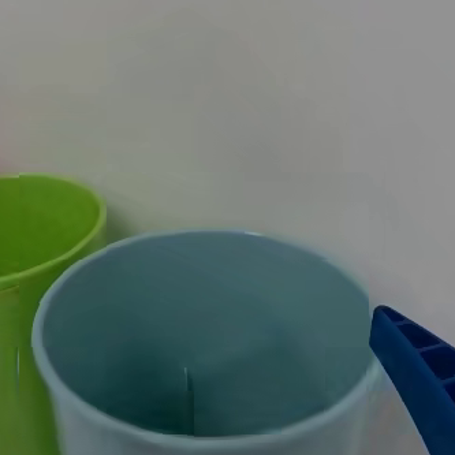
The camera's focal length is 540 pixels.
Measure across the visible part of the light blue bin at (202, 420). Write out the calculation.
True span: about 12.8 cm
Edges: (56, 420), (362, 420)
Apparent span = 362 - 56 = 306 px
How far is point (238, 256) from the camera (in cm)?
32.7
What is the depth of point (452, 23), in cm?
24.6
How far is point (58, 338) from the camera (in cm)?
27.1
